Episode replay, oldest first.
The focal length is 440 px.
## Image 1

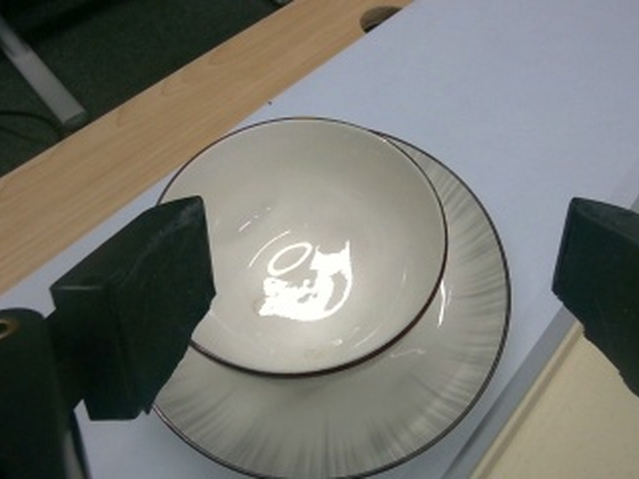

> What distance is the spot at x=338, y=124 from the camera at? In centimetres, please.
19.6 cm.
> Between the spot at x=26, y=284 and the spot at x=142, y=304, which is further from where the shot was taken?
The spot at x=26, y=284.
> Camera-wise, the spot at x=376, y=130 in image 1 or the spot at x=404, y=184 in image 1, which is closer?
The spot at x=404, y=184 in image 1.
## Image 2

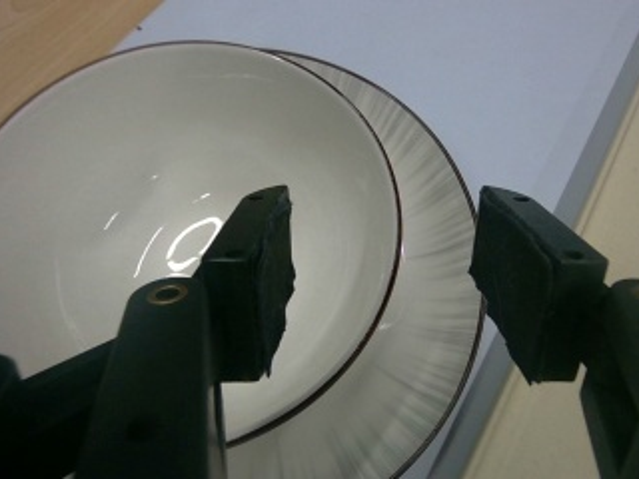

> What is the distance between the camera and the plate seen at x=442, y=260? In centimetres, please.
16.6 cm.
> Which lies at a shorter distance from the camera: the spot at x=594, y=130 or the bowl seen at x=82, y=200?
The bowl seen at x=82, y=200.
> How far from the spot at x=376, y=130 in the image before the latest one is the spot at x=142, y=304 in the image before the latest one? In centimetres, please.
24.0 cm.
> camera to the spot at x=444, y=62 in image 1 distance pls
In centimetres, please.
32.2 cm.
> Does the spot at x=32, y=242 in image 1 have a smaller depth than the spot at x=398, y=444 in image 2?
No.
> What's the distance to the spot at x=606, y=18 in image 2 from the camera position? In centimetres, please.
23.2 cm.
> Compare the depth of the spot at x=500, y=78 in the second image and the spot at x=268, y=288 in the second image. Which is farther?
The spot at x=500, y=78 in the second image.
